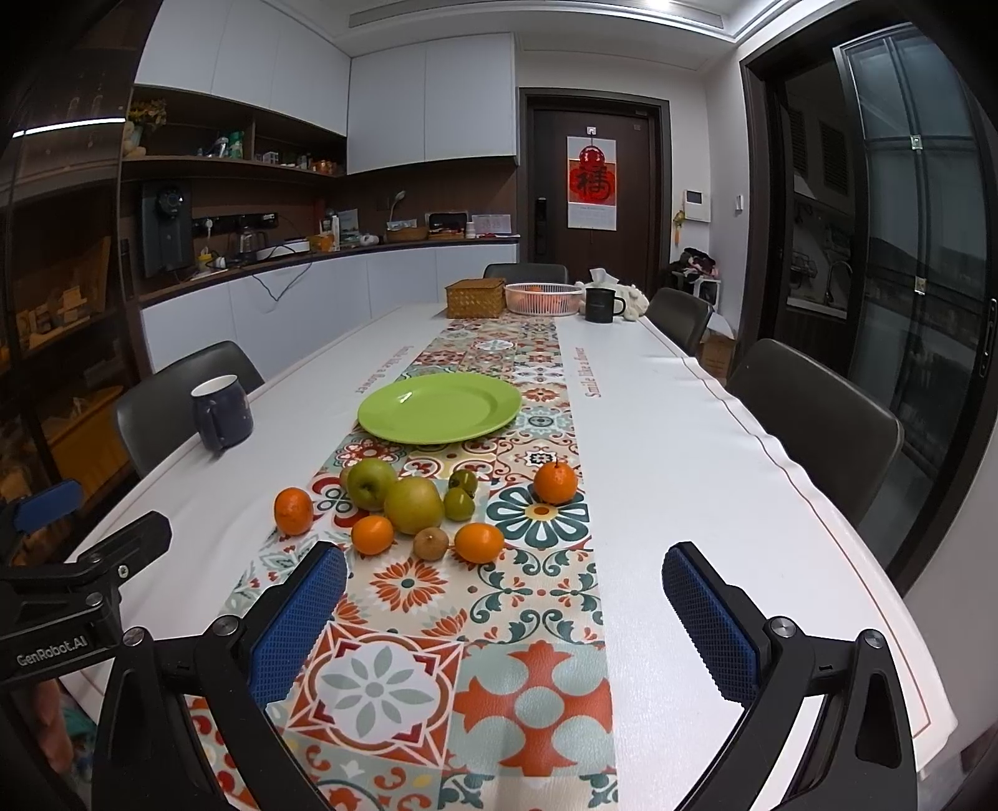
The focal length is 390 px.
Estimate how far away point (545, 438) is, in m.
0.459
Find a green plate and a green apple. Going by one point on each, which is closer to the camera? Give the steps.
Green plate: pixel (452, 407), depth: about 52.7 cm
Green apple: pixel (368, 483), depth: about 31.8 cm
Compare the depths: 31.8 < 52.7
Closer: green apple
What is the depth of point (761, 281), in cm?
156.7
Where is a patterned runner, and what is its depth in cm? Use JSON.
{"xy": [452, 682], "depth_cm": 19.3}
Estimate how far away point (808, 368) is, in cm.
44.0
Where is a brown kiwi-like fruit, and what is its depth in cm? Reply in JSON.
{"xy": [431, 541], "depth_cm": 27.5}
